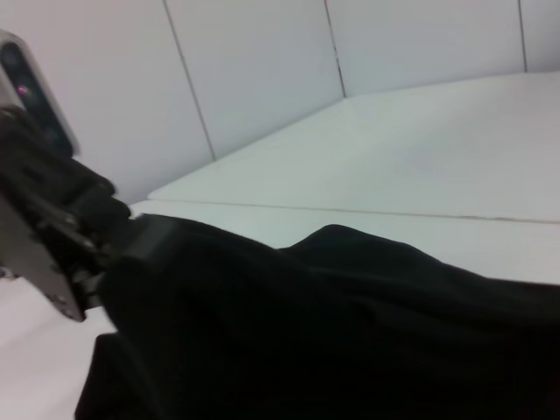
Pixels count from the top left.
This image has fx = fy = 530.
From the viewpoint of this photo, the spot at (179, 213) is seventy-two centimetres away.
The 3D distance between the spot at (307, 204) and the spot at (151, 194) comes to thirty-five centimetres.
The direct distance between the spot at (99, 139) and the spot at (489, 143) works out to fifty-eight centimetres.
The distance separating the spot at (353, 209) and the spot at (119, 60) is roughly fifty-one centimetres.
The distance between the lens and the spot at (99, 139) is eighty-five centimetres.
